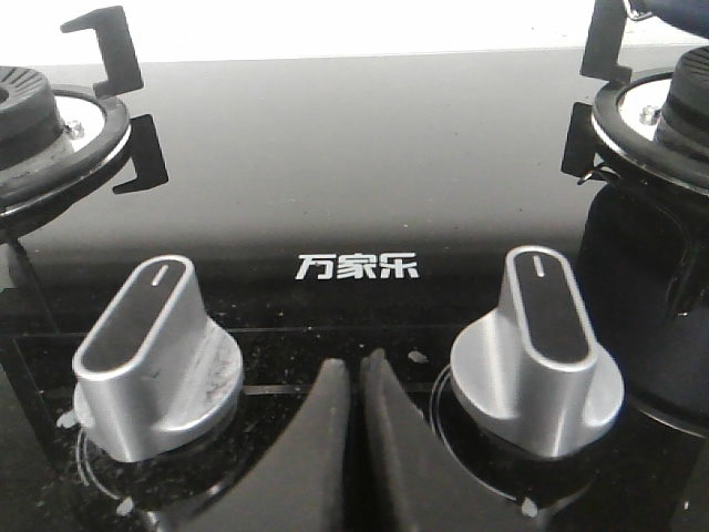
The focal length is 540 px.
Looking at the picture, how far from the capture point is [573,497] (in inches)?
5.51

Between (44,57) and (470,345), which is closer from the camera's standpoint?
(470,345)

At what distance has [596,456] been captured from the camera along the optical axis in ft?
0.489

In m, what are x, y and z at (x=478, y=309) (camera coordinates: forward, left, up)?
(0.200, -0.045, -0.024)

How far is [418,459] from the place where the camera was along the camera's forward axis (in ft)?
0.229

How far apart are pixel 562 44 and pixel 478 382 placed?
1.576 feet

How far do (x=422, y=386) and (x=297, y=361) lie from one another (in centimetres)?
4.2

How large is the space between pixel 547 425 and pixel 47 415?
0.144 meters

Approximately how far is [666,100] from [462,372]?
21.8cm

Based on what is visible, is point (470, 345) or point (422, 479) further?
point (470, 345)

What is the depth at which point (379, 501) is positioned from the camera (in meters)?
0.075

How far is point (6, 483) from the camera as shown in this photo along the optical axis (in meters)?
0.149

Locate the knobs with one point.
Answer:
[156,359]

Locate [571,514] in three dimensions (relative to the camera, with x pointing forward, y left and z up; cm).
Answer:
(13.6, -5.3, -6.7)

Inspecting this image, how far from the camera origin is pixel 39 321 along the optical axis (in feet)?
0.665

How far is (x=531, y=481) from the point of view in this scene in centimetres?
14.4

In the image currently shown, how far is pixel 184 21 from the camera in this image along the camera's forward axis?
530 mm

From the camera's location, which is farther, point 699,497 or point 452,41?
point 452,41
